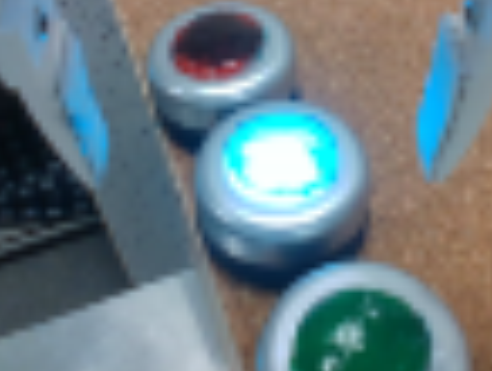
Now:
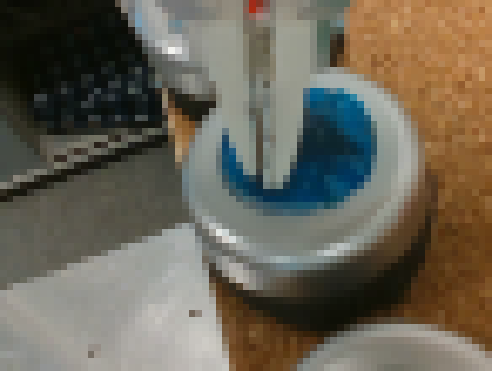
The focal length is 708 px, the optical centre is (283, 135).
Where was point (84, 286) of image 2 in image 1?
[17, 358]
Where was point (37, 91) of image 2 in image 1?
out of view
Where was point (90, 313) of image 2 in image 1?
out of view
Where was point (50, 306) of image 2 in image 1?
out of view
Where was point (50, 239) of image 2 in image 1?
out of view
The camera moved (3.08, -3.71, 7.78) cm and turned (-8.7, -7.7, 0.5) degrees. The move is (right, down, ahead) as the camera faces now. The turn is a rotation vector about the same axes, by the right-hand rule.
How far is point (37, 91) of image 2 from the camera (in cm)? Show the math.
Same point in image 1: out of view, so can't triangulate
Estimated depth: about 185.3 cm
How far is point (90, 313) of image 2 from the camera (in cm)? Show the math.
Same point in image 1: out of view, so can't triangulate
Estimated depth: about 69.1 cm
